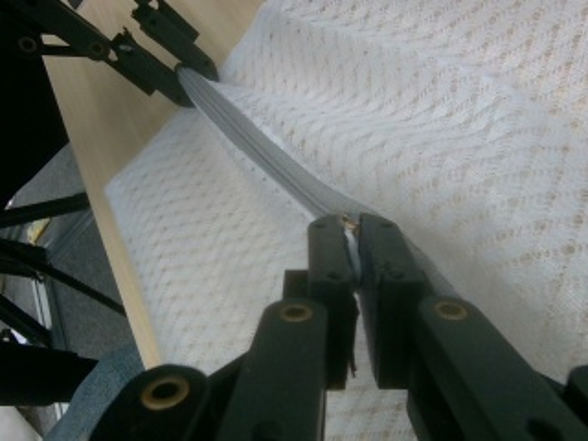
In terms of distance to the camera, which is greater: the point at (89, 421) or the point at (419, 397)? -> That would be the point at (89, 421).
Give the pixel coordinates of the zipper tape. -> (263, 155)
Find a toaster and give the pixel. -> I can't spot any toaster.
